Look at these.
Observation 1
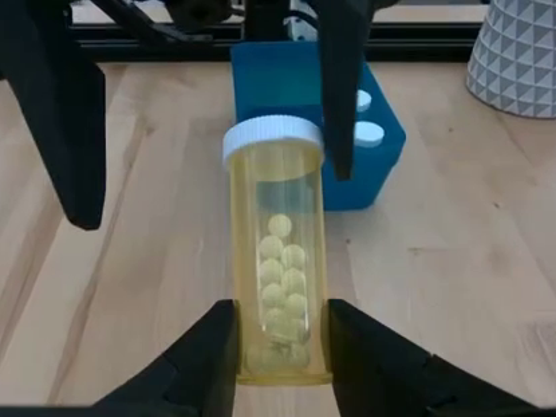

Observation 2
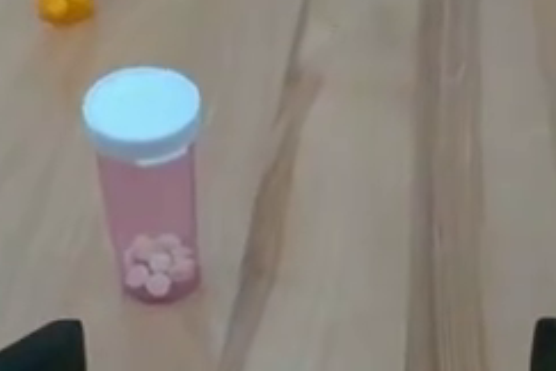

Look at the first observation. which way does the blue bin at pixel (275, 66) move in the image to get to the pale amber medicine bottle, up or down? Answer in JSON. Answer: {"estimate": "down"}
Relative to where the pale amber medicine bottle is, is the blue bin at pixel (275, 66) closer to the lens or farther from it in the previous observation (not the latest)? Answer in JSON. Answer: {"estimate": "farther"}
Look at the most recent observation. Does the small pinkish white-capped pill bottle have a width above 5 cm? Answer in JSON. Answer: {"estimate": false}
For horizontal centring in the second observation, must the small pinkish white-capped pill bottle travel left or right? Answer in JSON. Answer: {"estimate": "right"}
